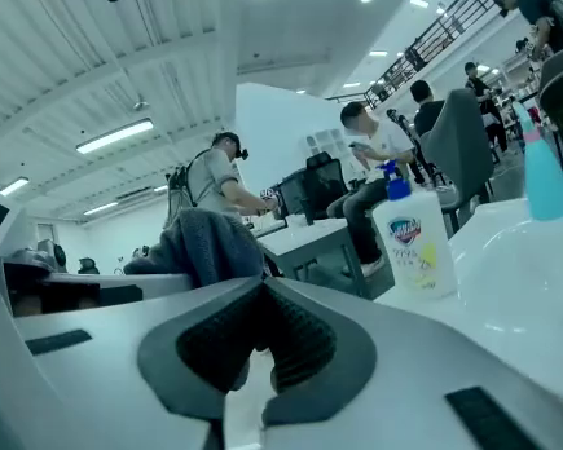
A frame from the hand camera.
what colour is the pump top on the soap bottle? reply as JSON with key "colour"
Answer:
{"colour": "blue"}
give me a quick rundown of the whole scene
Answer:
Wide-angle view from a gripper in a bright, high-ceilinged indoor workspace, with the gripper's jaws in the foreground. A pump bottle and a spray bottle stand on a white surface to the right, and a crumpled cloth lies just beyond the jaws. Several people are in the background, some seated and one standing at a table with gear on his head and back.
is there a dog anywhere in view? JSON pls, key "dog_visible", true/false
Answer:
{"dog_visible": false}
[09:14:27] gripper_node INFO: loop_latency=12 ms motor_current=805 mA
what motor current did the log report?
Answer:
805 mA
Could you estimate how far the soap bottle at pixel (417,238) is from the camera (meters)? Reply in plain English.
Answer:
The photo places the soap bottle at pixel (417,238) at a depth of 0.23 m.
